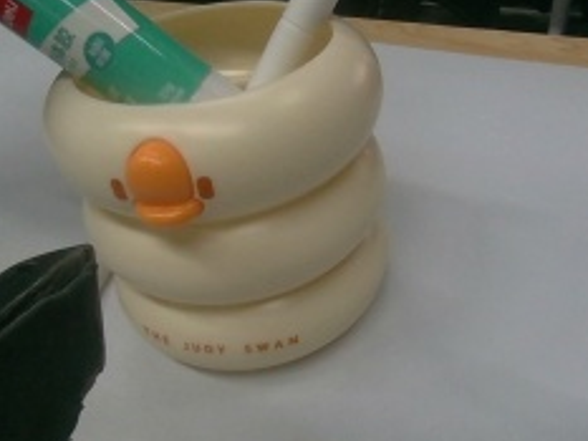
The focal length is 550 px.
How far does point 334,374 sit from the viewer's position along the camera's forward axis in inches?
7.36

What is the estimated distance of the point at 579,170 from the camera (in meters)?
0.256

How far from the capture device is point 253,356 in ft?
0.576

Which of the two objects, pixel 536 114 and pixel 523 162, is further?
pixel 536 114

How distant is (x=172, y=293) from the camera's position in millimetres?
163

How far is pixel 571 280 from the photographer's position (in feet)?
0.670

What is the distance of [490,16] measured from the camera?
5.438 feet

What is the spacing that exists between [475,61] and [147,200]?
0.294 meters

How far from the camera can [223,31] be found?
0.202m

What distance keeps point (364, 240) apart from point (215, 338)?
5.8 cm

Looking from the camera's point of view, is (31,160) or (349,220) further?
(31,160)

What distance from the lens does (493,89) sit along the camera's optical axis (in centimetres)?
32.9

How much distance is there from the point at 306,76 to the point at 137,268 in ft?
0.243

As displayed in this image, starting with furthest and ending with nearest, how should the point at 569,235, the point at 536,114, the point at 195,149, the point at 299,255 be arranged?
the point at 536,114, the point at 569,235, the point at 299,255, the point at 195,149

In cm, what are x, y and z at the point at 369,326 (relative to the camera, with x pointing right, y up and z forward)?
(2.8, -3.9, 20.1)

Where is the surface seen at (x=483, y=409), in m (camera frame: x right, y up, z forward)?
(0.060, -0.060, 0.169)

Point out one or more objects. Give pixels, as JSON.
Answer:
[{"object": "cream ring-stacked duck holder", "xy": [238, 205]}]
